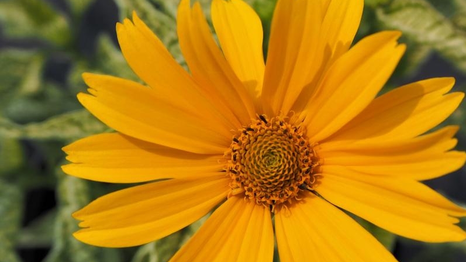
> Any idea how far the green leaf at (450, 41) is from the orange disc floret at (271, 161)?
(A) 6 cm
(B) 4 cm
(B) 4 cm
